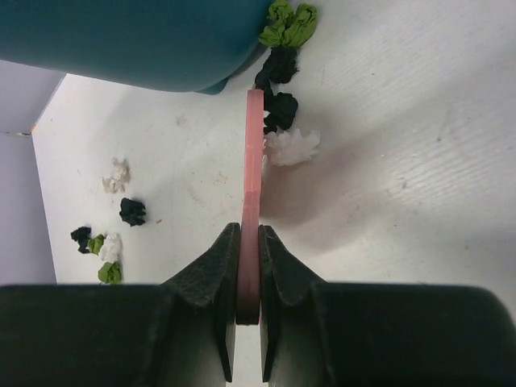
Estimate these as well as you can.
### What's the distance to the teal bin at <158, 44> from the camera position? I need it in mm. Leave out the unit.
220

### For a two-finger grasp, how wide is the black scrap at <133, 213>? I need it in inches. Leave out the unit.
1.4

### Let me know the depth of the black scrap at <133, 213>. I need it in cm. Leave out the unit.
41.4

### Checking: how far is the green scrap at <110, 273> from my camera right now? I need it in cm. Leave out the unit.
45.4

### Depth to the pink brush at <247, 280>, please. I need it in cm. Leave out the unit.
11.7

